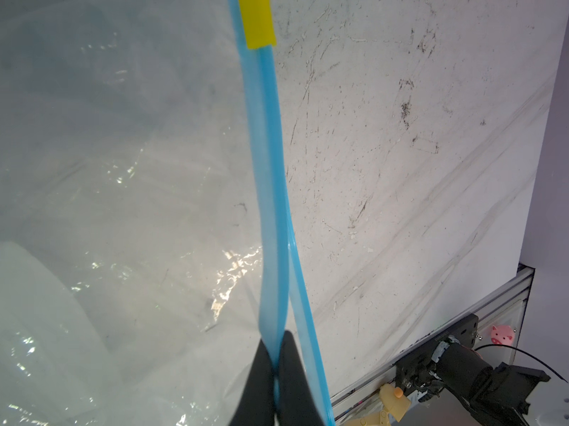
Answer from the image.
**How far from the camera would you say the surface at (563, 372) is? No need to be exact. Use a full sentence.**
From where the picture was taken, the surface at (563, 372) is about 56 cm away.

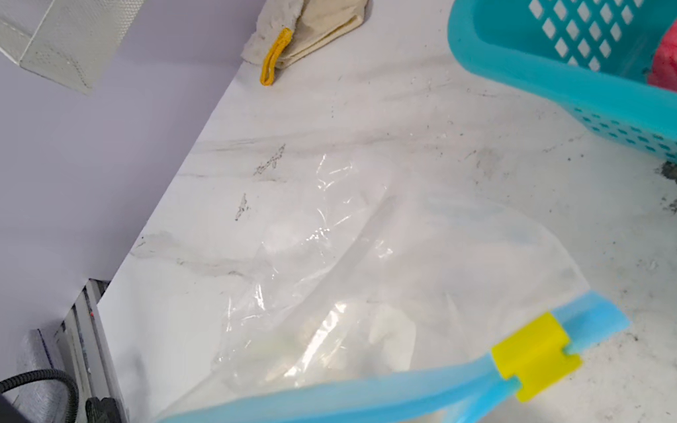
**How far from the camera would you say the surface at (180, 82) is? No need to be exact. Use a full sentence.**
From where the picture was taken, the surface at (180, 82) is about 64 cm away.

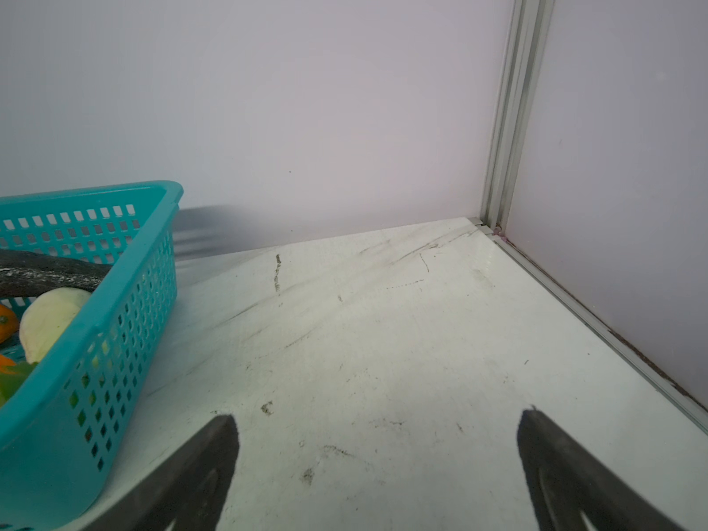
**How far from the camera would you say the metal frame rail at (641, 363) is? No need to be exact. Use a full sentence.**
From where the picture was taken, the metal frame rail at (641, 363) is about 23 cm away.

